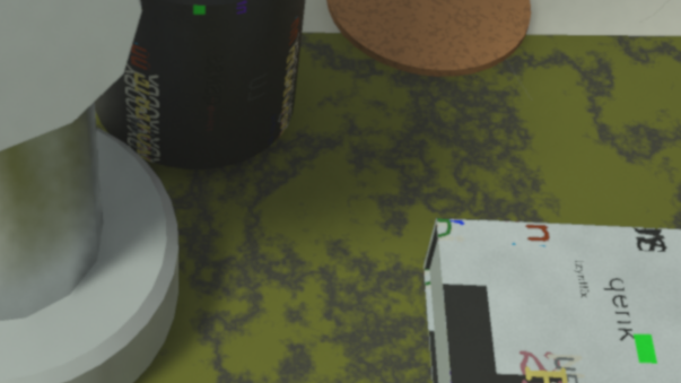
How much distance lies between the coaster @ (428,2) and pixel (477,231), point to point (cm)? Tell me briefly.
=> Best guess: 15.3 centimeters.
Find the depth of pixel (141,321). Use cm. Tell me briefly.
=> Around 41.4 centimeters.
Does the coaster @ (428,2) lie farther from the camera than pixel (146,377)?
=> Yes
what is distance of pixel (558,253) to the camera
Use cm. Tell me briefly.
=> The camera is 45.1 centimeters from pixel (558,253).
